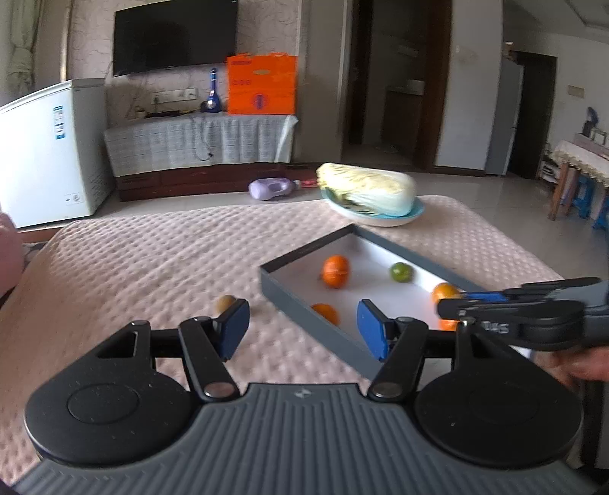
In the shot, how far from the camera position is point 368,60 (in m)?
2.934

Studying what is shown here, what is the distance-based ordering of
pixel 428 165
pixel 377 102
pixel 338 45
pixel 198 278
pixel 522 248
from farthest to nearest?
1. pixel 377 102
2. pixel 428 165
3. pixel 338 45
4. pixel 522 248
5. pixel 198 278

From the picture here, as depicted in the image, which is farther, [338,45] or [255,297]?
[338,45]

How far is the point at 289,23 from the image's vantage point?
1650 mm

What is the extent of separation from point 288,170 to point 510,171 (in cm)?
326.8

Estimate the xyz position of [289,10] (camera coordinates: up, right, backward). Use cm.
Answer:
(168.3, -10.4, -159.4)

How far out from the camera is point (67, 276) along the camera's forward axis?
1.041ft

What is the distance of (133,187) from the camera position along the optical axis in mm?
1615

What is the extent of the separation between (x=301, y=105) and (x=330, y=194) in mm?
1690

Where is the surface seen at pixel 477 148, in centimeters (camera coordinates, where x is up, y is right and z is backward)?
(98.5, 189.8, -256.6)

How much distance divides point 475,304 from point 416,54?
3946 mm

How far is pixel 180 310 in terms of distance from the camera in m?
0.304

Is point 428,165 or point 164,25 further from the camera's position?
point 428,165

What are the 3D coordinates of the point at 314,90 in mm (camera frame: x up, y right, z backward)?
(1117, 77, -1939)

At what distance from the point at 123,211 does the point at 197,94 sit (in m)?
0.986

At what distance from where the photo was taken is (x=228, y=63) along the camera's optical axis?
4.510ft

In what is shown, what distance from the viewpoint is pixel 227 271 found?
0.375 metres

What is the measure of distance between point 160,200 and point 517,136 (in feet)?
13.626

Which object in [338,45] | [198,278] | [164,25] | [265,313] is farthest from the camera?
[338,45]

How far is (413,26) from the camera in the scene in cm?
273.1

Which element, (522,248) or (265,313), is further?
(522,248)

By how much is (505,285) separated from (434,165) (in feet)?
8.294

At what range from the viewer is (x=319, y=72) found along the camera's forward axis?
6.153 ft
